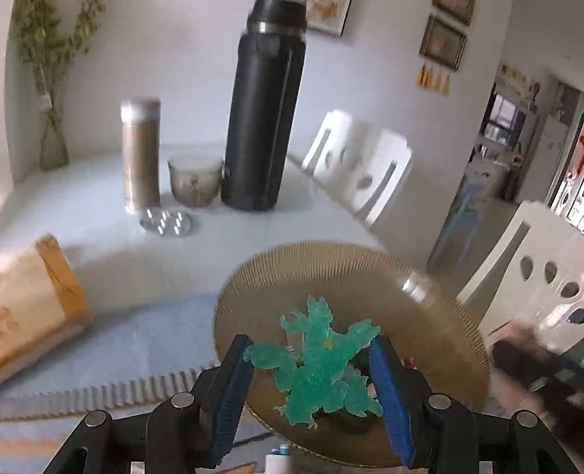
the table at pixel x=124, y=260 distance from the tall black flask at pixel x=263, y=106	30.4 cm
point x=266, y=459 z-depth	18.5 cm
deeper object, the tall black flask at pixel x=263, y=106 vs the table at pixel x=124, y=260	the tall black flask
